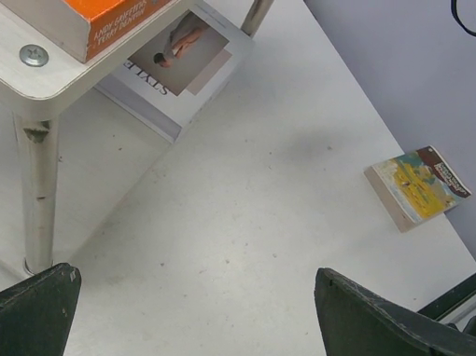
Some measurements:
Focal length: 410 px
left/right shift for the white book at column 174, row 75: left 4.5 centimeters
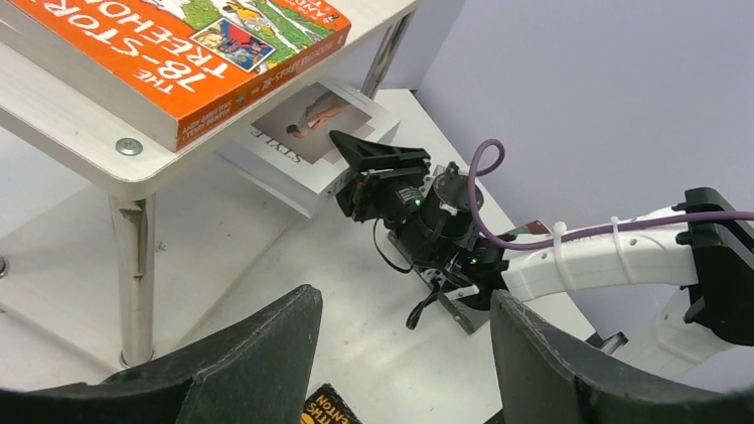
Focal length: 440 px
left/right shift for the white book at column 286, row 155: left 14.7 centimeters
